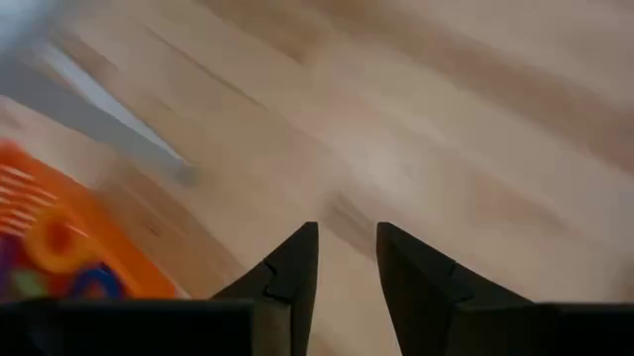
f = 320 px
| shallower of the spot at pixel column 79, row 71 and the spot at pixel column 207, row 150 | spot at pixel column 207, row 150 |
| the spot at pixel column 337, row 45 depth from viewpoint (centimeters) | 24.8 |
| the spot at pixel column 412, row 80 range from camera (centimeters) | 22.9 |
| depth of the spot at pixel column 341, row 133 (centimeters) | 22.6 |
